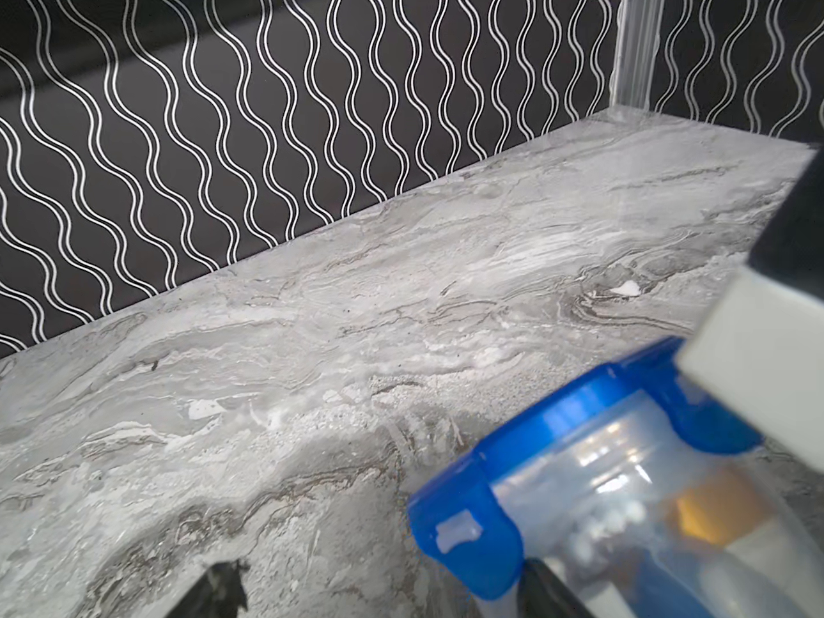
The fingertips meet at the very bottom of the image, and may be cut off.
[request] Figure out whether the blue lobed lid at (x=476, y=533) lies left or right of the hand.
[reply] right
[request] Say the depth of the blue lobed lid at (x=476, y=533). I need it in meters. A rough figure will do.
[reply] 0.10
